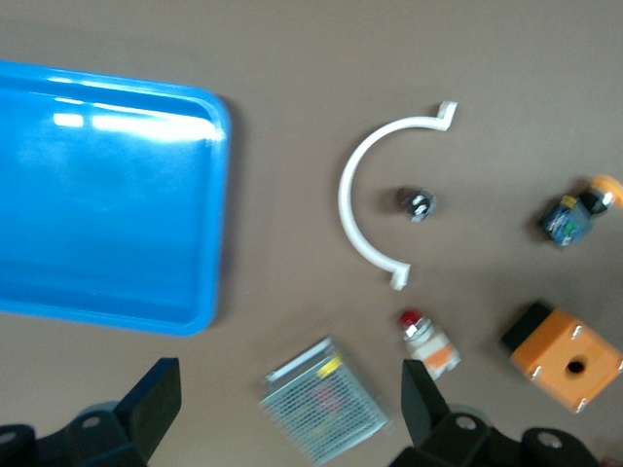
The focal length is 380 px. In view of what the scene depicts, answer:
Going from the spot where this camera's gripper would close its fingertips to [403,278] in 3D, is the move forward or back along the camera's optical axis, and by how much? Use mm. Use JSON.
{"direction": "forward", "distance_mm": 245}

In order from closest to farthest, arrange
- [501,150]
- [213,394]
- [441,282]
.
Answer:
[501,150]
[441,282]
[213,394]

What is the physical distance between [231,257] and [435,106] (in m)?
0.276

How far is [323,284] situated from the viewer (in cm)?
43.7

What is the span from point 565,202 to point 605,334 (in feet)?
0.581

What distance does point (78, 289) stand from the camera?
441mm

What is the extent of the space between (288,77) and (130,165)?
0.196 m

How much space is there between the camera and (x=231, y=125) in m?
0.400

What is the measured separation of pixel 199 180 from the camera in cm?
41.1

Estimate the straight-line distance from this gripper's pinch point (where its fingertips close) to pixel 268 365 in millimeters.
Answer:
314

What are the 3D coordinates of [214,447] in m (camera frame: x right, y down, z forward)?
(-0.130, 0.272, 0.487)

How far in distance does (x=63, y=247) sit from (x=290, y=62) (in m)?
0.329

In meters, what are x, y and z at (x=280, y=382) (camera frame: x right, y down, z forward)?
(-0.039, 0.166, 0.430)

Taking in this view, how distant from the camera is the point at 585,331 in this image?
0.388 meters

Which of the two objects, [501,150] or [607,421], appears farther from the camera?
[607,421]

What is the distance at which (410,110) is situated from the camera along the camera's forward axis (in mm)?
395

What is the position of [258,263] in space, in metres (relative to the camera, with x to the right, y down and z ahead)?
(-0.064, 0.029, 0.432)

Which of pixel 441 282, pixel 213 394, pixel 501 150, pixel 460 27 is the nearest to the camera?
pixel 460 27

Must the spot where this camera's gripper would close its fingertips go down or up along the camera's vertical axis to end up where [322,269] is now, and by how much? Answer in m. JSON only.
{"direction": "up", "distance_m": 0.025}

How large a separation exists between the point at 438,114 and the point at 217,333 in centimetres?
35.1

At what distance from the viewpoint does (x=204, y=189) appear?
0.413 metres

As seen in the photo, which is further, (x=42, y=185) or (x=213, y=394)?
(x=213, y=394)

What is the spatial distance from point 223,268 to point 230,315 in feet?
0.194

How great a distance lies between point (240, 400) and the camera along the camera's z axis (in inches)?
18.55

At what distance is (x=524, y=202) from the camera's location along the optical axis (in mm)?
414

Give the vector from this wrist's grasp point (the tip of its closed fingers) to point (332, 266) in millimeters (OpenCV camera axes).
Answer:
(31, -30, 268)
